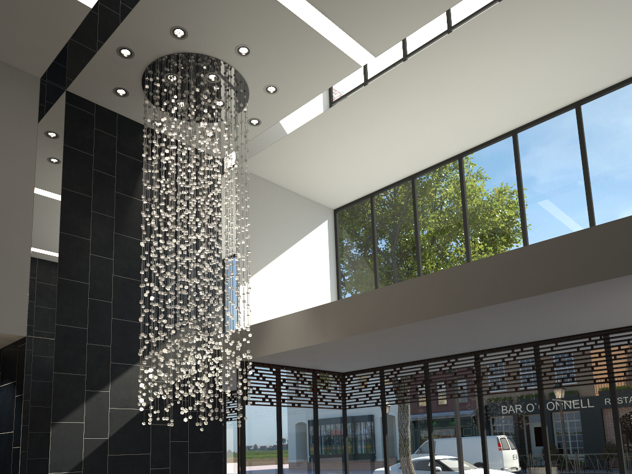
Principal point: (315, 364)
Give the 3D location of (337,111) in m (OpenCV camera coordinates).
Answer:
(0.29, -3.41, 7.15)

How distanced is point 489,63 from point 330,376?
17.0 feet

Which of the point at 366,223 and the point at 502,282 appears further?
the point at 366,223

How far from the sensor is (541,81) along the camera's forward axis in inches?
263

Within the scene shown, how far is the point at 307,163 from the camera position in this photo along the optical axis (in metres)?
8.42

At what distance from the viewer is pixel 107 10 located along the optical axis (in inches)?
213

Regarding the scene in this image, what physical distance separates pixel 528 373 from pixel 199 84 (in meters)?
5.61

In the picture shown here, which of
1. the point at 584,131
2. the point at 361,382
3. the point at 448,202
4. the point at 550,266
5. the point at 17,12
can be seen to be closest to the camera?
the point at 550,266

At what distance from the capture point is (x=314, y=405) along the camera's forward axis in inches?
352

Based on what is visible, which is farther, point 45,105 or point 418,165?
point 418,165

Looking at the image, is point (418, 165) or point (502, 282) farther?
point (418, 165)

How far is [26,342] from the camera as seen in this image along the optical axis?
19.1ft

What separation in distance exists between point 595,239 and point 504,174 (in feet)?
11.8

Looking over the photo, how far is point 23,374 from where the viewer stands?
5.79 meters

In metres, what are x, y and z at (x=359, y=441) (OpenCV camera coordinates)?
(0.75, 1.32, 9.18)

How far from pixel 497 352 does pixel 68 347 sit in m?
5.60

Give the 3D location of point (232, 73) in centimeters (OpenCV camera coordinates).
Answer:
(-99, -348, 635)

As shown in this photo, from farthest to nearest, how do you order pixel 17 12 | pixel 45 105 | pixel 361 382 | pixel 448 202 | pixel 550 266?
pixel 361 382 > pixel 448 202 > pixel 45 105 > pixel 17 12 > pixel 550 266

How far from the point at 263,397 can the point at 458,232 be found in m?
3.92

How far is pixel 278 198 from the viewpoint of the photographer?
9.03 m

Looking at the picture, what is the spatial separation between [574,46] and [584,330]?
3.28 m

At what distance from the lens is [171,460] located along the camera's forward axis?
6.91 metres

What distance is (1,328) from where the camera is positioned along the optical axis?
5.68m
